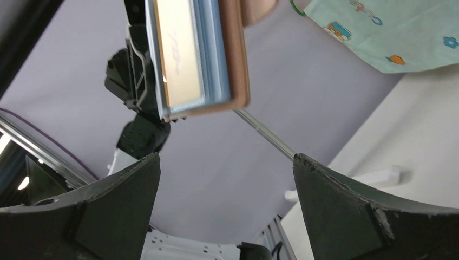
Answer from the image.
How far do the fingertips need to slide left or right to match up with the tan leather seen at (x=238, y=75) (inches)?
The arm's lateral step to align the jaws with the tan leather seen at (x=238, y=75) is 0.3 in right.
What is the projected distance from the fingertips to the tan leather seen at (x=238, y=75) along the approach direction (inches)?
The gripper's remaining advance to be level with the tan leather seen at (x=238, y=75) is 0.6 in.
